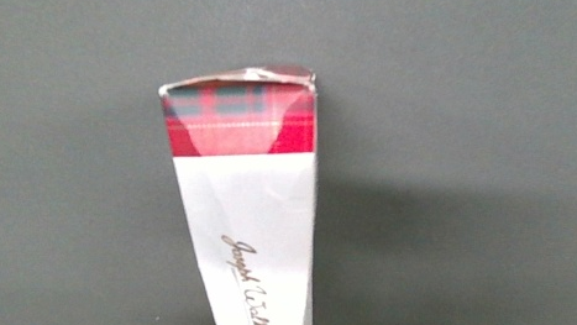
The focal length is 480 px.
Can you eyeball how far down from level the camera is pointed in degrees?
About 77 deg
